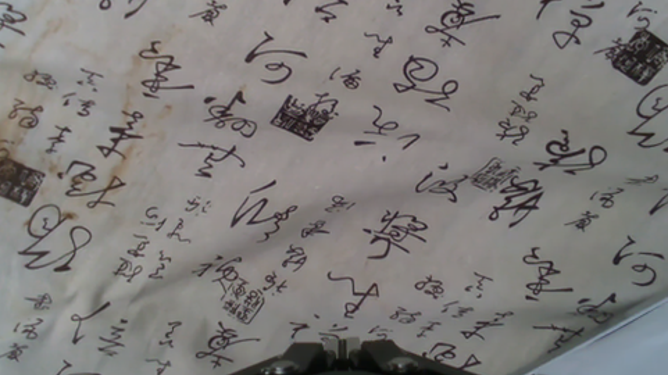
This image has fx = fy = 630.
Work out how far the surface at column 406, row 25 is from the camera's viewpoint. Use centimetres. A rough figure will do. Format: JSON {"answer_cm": 41}
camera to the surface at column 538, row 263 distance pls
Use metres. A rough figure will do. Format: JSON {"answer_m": 0.46}
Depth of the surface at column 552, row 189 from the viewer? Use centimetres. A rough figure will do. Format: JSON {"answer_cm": 43}
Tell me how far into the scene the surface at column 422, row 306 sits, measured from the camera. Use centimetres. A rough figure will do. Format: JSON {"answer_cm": 47}
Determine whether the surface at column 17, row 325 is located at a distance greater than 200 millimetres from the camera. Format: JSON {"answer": true}
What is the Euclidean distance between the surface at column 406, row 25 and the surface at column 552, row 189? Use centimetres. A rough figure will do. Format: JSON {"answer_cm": 15}
